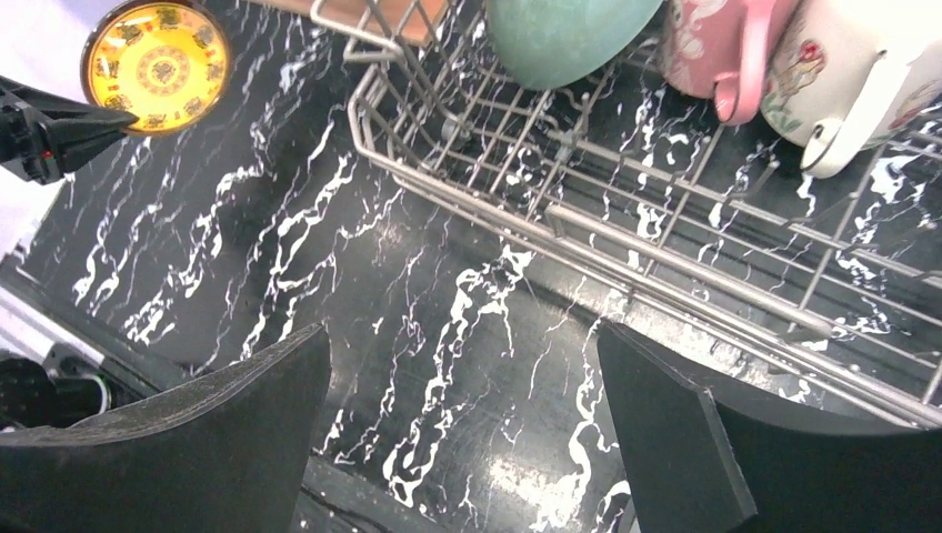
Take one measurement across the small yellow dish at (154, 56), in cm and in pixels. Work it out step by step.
True span ≈ 14.7 cm
Edges: (82, 67), (230, 67)
Span in pixels = 230 - 82 = 148 px
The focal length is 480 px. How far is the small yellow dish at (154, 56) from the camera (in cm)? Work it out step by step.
Distance = focal length × true span / span in pixels = 480 × 14.7 / 148 = 47.7 cm
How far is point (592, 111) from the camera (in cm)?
46.3
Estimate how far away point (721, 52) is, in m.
0.343
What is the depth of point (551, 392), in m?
0.413
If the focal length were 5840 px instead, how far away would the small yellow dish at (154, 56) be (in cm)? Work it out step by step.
Distance = focal length × true span / span in pixels = 5840 × 14.7 / 148 = 580.1 cm
